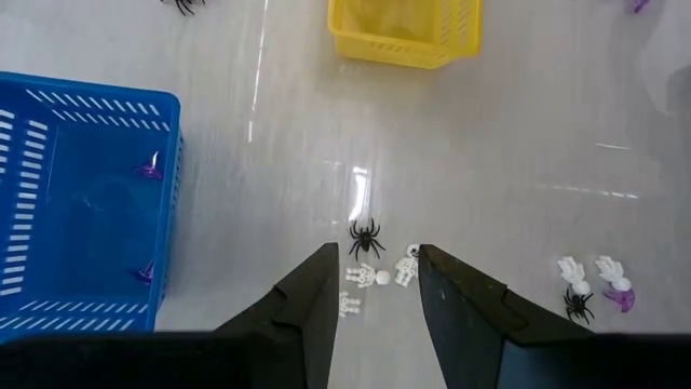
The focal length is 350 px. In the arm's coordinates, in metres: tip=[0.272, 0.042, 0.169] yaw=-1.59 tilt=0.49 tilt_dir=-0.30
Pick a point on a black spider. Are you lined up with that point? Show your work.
Black spider: pixel (363, 237)
Spot straight below the gripper: (330, 247)
Offset right in the picture: about 0.027 m
Offset up in the picture: about 0.009 m
Picture right, in the arm's axes = (cos(yaw), sin(yaw)) = (cos(-1.59), sin(-1.59)) = (-0.019, -1.000)
Picture up, in the arm's axes = (-sin(yaw), cos(yaw)) = (1.000, -0.019)
Move = offset right * picture right + offset up * picture up = 0.027 * (-0.019, -1.000) + 0.009 * (1.000, -0.019) = (0.008, -0.027) m
New position = tip + move = (0.272, 0.042) + (0.008, -0.027) = (0.280, 0.015) m
Distance to move = sqrt(0.008^2 + (-0.027)^2) = 0.028 m
Lined up (within 0.02 m)? 0.028 >= 0.02, so no
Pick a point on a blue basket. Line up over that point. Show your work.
Blue basket: pixel (87, 211)
Spot straight below the gripper: (330, 247)
Offset right in the picture: about -0.178 m
Offset up in the picture: about 0.028 m
Picture right, in the arm's axes = (cos(yaw), sin(yaw)) = (cos(-1.59), sin(-1.59)) = (-0.019, -1.000)
Picture up, in the arm's axes = (-sin(yaw), cos(yaw)) = (1.000, -0.019)
Move = offset right * picture right + offset up * picture up = -0.178 * (-0.019, -1.000) + 0.028 * (1.000, -0.019) = (0.031, 0.177) m
New position = tip + move = (0.272, 0.042) + (0.031, 0.177) = (0.303, 0.219) m
Distance to move = sqrt(0.031^2 + 0.177^2) = 0.180 m
Lined up before the move (within 0.02 m)? 0.180 >= 0.02, so no
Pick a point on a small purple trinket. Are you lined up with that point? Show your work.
Small purple trinket: pixel (147, 169)
Spot straight below the gripper: (330, 247)
Offset right in the picture: about -0.138 m
Offset up in the picture: about 0.059 m
Picture right, in the arm's axes = (cos(yaw), sin(yaw)) = (cos(-1.59), sin(-1.59)) = (-0.019, -1.000)
Picture up, in the arm's axes = (-sin(yaw), cos(yaw)) = (1.000, -0.019)
Move = offset right * picture right + offset up * picture up = -0.138 * (-0.019, -1.000) + 0.059 * (1.000, -0.019) = (0.062, 0.137) m
New position = tip + move = (0.272, 0.042) + (0.062, 0.137) = (0.334, 0.179) m
Distance to move = sqrt(0.062^2 + 0.137^2) = 0.150 m
Lined up (within 0.02 m)? 0.150 >= 0.02, so no
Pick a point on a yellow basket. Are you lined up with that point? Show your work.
Yellow basket: pixel (433, 30)
Spot straight below the gripper: (330, 247)
Offset right in the picture: about 0.089 m
Offset up in the picture: about 0.189 m
Picture right, in the arm's axes = (cos(yaw), sin(yaw)) = (cos(-1.59), sin(-1.59)) = (-0.019, -1.000)
Picture up, in the arm's axes = (-sin(yaw), cos(yaw)) = (1.000, -0.019)
Move = offset right * picture right + offset up * picture up = 0.089 * (-0.019, -1.000) + 0.189 * (1.000, -0.019) = (0.187, -0.093) m
New position = tip + move = (0.272, 0.042) + (0.187, -0.093) = (0.459, -0.051) m
Distance to move = sqrt(0.187^2 + (-0.093)^2) = 0.209 m
Lined up (within 0.02 m)? 0.209 >= 0.02, so no
